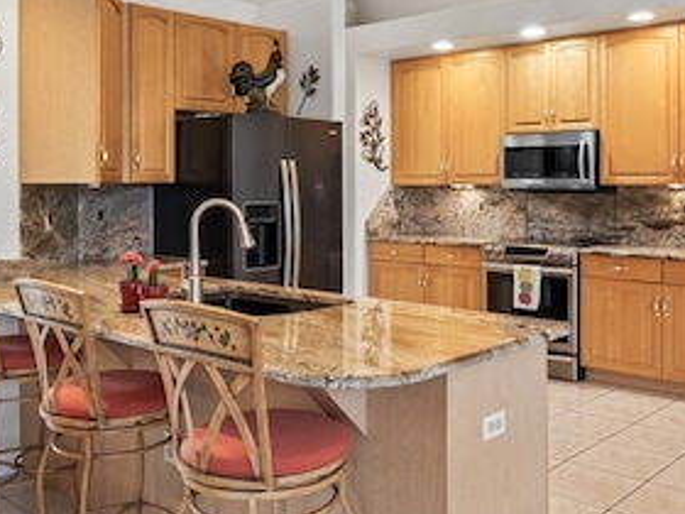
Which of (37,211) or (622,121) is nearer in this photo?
(37,211)

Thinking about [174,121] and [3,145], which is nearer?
[3,145]

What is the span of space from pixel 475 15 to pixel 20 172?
322 centimetres

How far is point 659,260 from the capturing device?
4888mm

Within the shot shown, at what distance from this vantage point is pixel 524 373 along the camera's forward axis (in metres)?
2.41

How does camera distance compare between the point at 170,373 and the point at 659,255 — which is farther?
the point at 659,255

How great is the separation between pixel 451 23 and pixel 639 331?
2.49 meters

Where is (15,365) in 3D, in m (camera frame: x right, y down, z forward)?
(-1.24, 0.41, 3.05)

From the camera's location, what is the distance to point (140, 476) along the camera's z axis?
3.01 metres

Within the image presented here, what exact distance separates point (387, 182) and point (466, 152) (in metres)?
0.79

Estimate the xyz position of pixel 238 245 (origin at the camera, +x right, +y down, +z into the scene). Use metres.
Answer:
(-0.63, -0.08, 4.85)

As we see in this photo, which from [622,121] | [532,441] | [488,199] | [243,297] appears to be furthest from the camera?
[488,199]

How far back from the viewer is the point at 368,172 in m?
6.31

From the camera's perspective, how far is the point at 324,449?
2059 millimetres

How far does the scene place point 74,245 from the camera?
15.1 feet

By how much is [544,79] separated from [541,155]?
55cm

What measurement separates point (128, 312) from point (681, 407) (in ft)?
11.4

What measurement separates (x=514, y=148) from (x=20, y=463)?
3.79 m

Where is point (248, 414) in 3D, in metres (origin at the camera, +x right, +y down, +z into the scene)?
(-0.27, 0.45, 2.33)

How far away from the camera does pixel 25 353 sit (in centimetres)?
309

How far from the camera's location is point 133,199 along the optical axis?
4951 mm

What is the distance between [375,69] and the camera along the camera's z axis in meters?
6.29

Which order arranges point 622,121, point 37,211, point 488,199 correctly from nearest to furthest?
point 37,211 → point 622,121 → point 488,199
